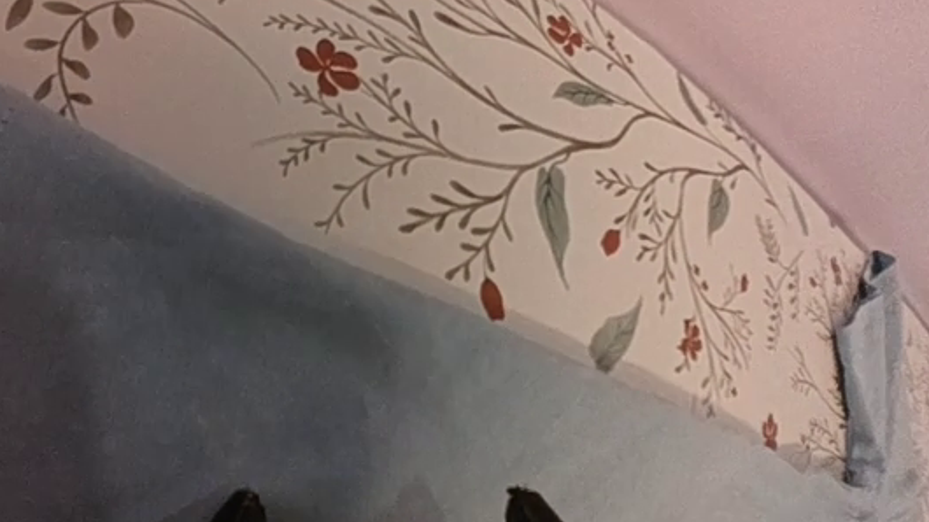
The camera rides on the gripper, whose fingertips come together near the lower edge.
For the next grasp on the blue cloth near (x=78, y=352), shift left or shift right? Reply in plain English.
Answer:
It's left for the blue cloth.
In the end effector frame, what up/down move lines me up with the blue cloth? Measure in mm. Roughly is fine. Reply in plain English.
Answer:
27 mm up.
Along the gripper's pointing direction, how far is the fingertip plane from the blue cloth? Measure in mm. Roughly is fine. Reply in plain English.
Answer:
9 mm or so.
